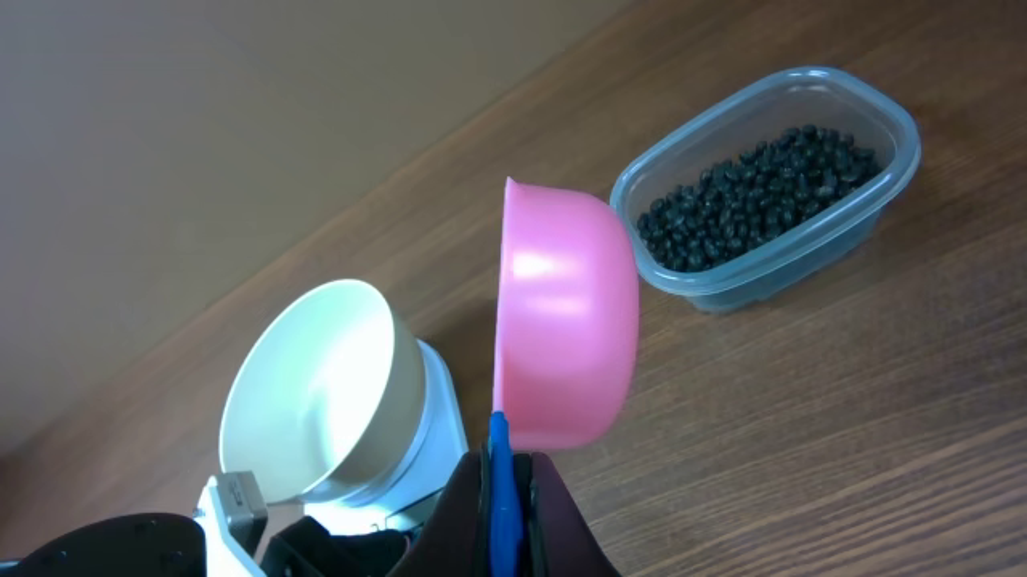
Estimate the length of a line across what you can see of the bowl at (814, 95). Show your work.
Actual size ≈ 12.0 cm
Opposite edges: (723, 102), (816, 268)
Apparent size = sqrt((816 - 723)^2 + (268 - 102)^2) = 190 px
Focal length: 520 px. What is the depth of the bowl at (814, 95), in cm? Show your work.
Distance = focal length * actual size / apparent size = 520 * 12.0 / 190 = 32.8 cm
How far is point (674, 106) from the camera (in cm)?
46.2
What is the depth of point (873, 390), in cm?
28.1
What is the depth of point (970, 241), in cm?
29.3
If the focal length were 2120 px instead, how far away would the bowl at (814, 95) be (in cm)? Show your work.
Distance = focal length * actual size / apparent size = 2120 * 12.0 / 190 = 133.9 cm
